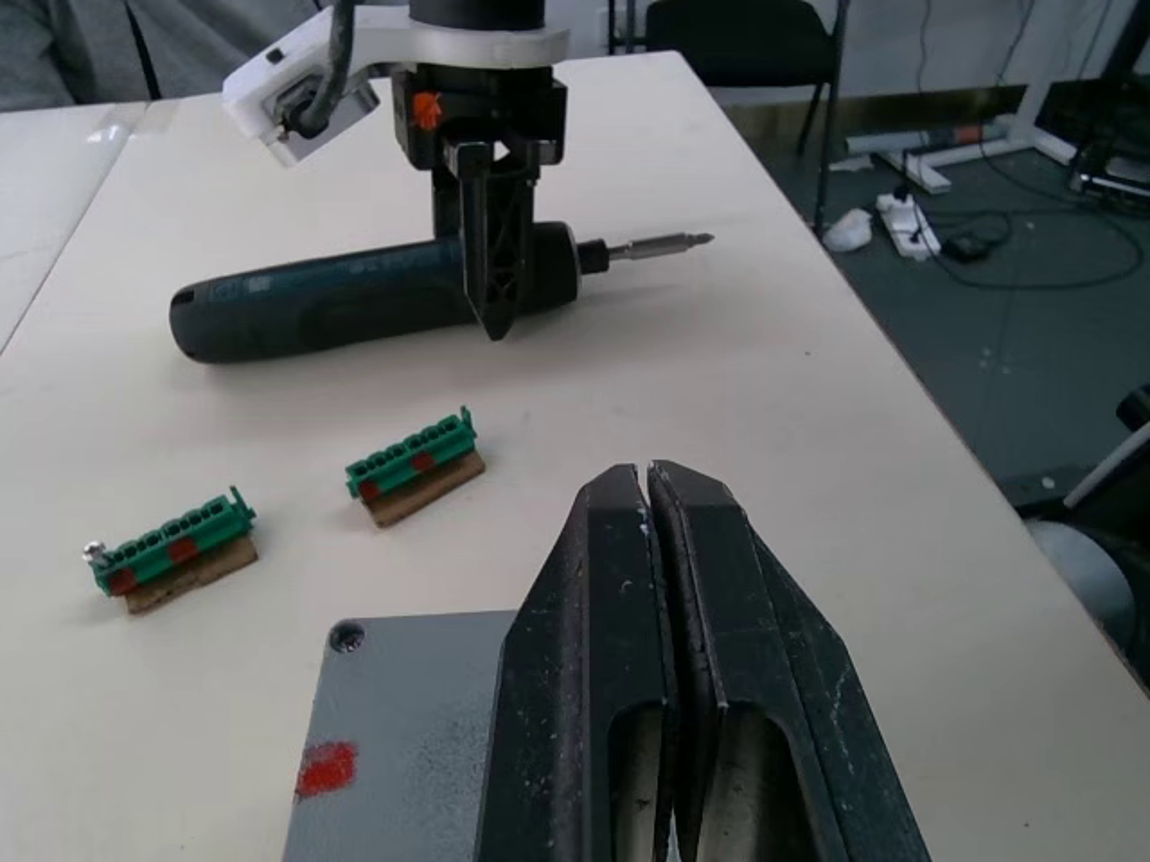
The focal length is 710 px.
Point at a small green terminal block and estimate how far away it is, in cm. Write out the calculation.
Pixel: (444, 440)
Edge pixels: (348, 490), (472, 427)
Size in pixels = √((472 − 348)² + (490 − 427)²) = 139 px
Physical size ≈ 4.6 cm
Depth = focal length × physical size ÷ size in pixels = 710 × 4.6 ÷ 139 = 23.5 cm
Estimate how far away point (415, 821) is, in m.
0.125
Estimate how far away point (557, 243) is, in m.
0.289
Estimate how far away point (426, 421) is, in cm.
27.1
